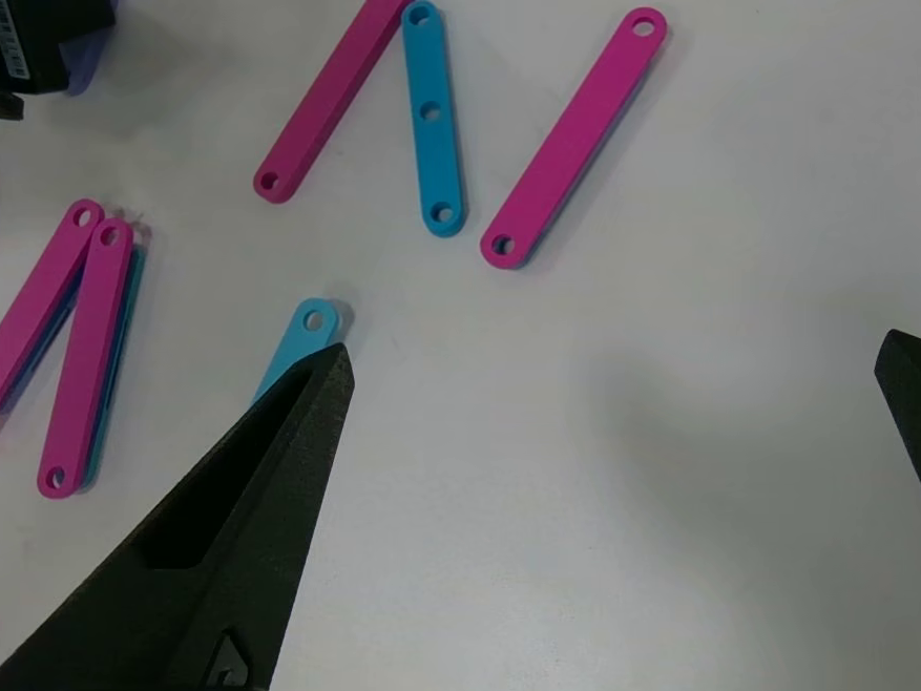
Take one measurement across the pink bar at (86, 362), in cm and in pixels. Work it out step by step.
Physical span ≈ 12.8 cm
Opposite edges: (56, 498), (118, 219)
Apparent span = sqrt((118 - 56)^2 + (498 - 219)^2) = 286 px
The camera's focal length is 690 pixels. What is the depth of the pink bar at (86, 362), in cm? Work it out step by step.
Distance = focal length * physical span / apparent span = 690 * 12.8 / 286 = 30.9 cm
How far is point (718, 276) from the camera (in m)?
0.275
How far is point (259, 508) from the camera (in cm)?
8.5
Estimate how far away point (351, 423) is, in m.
0.288
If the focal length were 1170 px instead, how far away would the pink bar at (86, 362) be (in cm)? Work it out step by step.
Distance = focal length * physical span / apparent span = 1170 * 12.8 / 286 = 52.4 cm
